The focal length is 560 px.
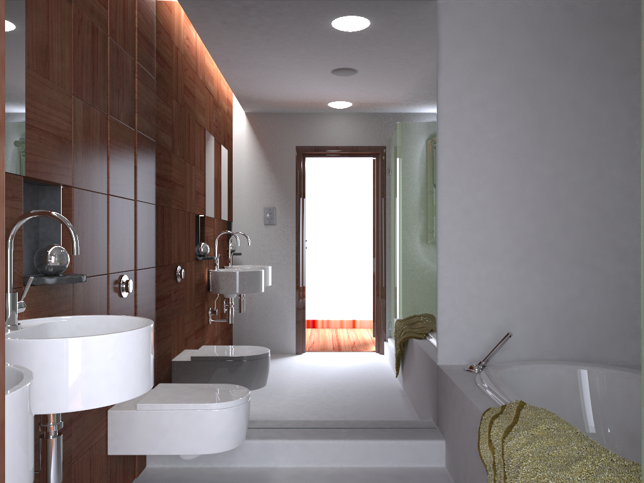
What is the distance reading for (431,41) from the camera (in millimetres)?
2846

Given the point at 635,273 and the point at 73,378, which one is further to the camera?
the point at 635,273

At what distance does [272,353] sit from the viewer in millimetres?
2846

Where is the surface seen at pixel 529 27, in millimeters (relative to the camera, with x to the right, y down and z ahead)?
(1065, -1098, 2867)

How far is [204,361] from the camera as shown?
9.33 feet

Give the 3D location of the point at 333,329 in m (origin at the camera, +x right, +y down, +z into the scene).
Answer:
(0.06, 0.45, 2.85)

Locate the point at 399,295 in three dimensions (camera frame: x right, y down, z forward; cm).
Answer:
(40, 28, 285)

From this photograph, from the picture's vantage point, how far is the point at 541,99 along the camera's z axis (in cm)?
287

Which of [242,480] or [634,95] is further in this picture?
[634,95]

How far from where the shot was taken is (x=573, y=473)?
1.41 meters

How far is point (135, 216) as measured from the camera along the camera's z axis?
2.55 m

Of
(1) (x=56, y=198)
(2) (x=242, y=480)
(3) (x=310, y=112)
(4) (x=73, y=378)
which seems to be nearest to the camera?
(4) (x=73, y=378)

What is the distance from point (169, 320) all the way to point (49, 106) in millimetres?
1370

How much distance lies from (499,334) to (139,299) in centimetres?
179

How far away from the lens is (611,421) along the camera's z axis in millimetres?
2575

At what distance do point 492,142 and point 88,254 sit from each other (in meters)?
2.00

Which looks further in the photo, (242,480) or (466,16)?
(466,16)

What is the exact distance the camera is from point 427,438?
2.71 m

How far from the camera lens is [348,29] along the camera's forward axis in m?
2.85

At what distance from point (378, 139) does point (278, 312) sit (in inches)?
40.1

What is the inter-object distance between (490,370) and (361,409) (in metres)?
0.69

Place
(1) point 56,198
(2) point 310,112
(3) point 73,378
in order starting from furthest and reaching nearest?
1. (2) point 310,112
2. (1) point 56,198
3. (3) point 73,378

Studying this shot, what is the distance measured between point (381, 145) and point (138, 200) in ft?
4.01
